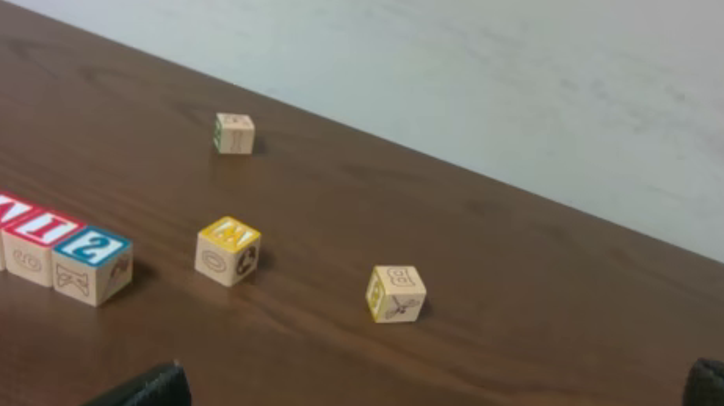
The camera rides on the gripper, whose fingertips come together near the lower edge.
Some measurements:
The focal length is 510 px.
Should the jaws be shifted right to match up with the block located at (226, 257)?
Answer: Nope.
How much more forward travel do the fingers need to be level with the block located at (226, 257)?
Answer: 0.216 meters.
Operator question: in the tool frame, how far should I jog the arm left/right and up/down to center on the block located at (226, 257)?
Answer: Left by 0.134 meters, down by 0.092 meters.
